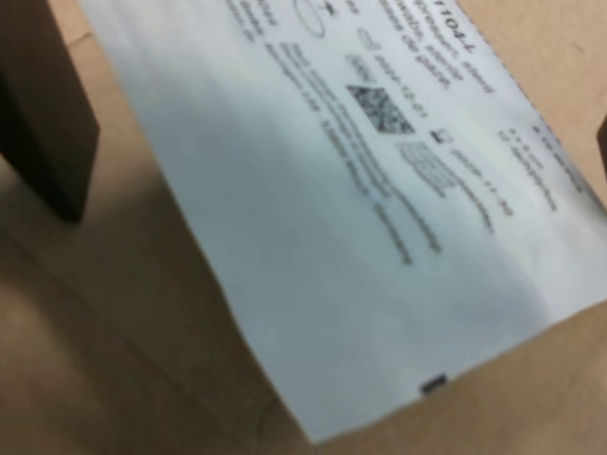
(1) Report the depth value at the spot at x=110, y=291. [cm] Digits only.
Solution: 10.8
(2) How far does the spot at x=68, y=323 lie from the point of view of this shot in cm? Digits only.
Solution: 10.4
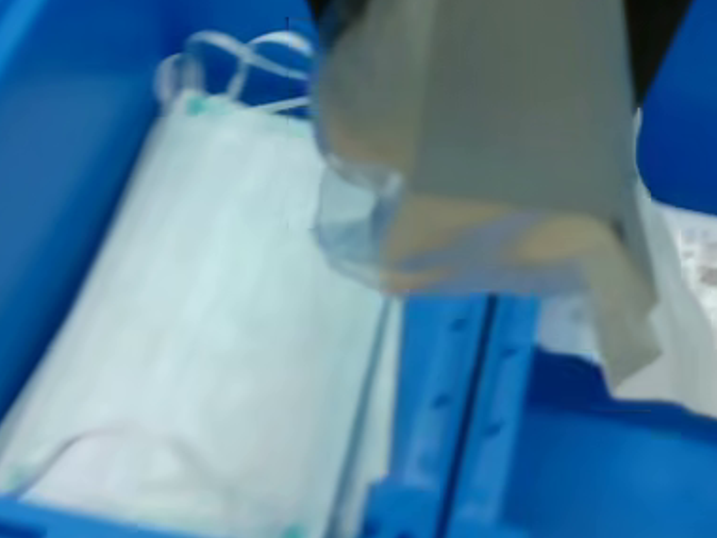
(3) Report the depth value at the spot at x=461, y=533. [cm] Digits only.
Solution: 24.1
(4) How far does the spot at x=353, y=291 lie from the point of view of this shot in cm? Digits only.
Solution: 39.6
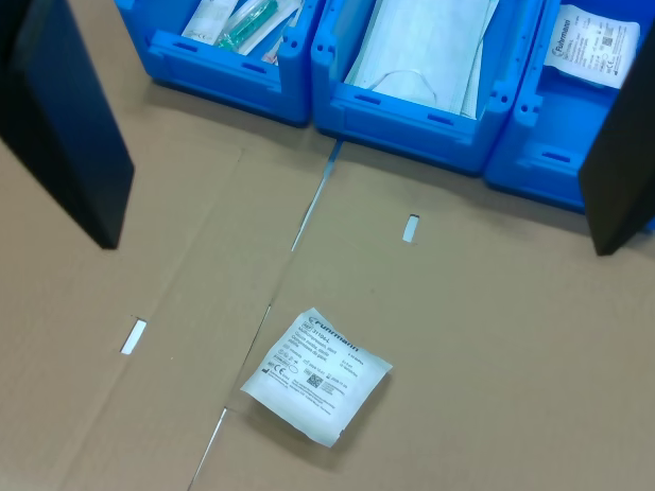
(5) Report the depth value at the spot at x=16, y=349. [cm] Digits only.
Solution: 45.3
(6) How far does the spot at x=609, y=60 lie from the point of view of this shot in cm? Digits only.
Solution: 56.8
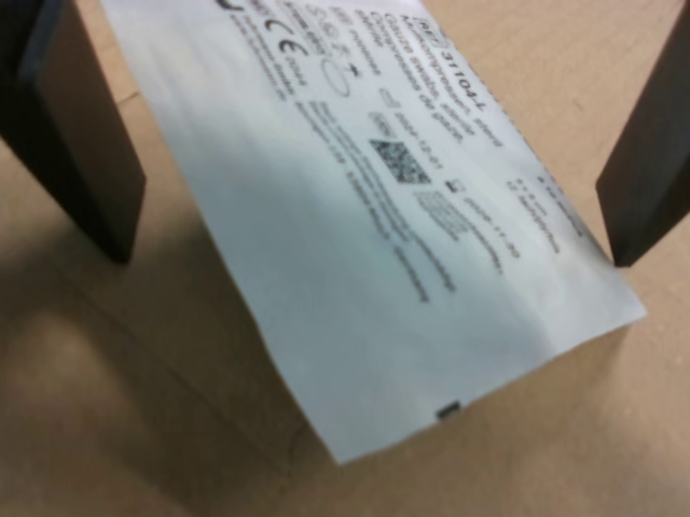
(7) Report the depth value at the spot at x=183, y=499. [cm] Digits only.
Solution: 9.1
(8) How far does the spot at x=494, y=280 lie from the point of view of this shot in cm? Digits only.
Solution: 9.0
